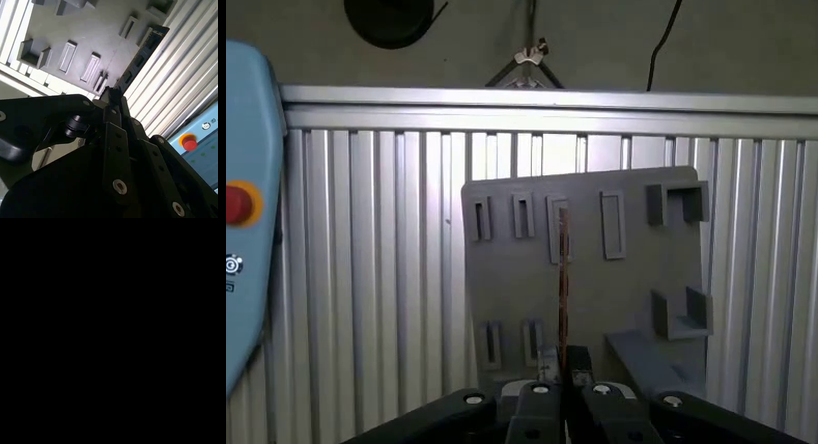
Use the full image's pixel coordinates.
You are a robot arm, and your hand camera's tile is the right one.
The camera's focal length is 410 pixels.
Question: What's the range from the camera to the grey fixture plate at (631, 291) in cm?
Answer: Around 35.9 centimeters.

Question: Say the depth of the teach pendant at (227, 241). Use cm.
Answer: Around 32.2 centimeters.

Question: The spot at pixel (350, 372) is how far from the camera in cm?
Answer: Around 36.4 centimeters.

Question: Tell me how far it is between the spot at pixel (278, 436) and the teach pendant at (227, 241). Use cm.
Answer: Around 18.5 centimeters.

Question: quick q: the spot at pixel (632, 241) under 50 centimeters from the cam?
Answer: Yes.

